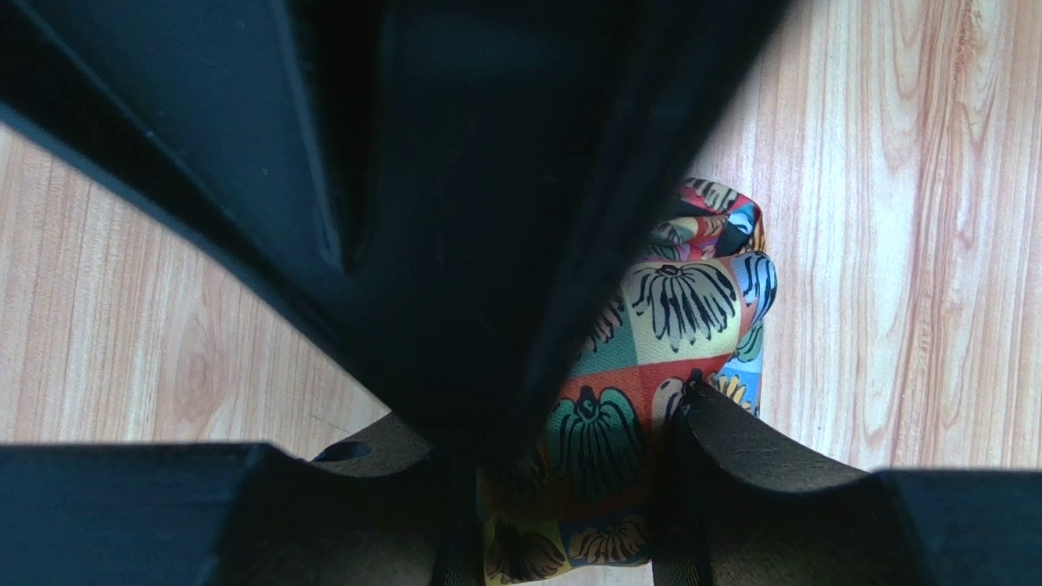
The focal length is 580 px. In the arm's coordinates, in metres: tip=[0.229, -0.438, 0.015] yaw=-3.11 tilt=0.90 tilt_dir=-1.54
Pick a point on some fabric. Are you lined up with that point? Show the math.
Fabric: pixel (680, 328)
Where the gripper would land if lowered vertically: (576, 344)
Gap right in the image ≈ 0.017 m
Gap up in the image ≈ 0.007 m
Image right, in the arm's axes = (cos(yaw), sin(yaw)) = (cos(-3.11), sin(-3.11)) = (-1.000, -0.032)
Image up, in the arm's axes = (-sin(yaw), cos(yaw)) = (0.032, -1.000)
Move = gap right × image right + gap up × image up = 0.017 × (-1.000, -0.032) + 0.007 × (0.032, -1.000) = (-0.017, -0.008) m
Goal = tip + move = (0.229, -0.438) + (-0.017, -0.008) = (0.212, -0.446) m
Length of the move = √((-0.017)² + (-0.008)²) = 0.019 m
Lined up (within 0.02 m)? 0.019 < 0.02, so yes
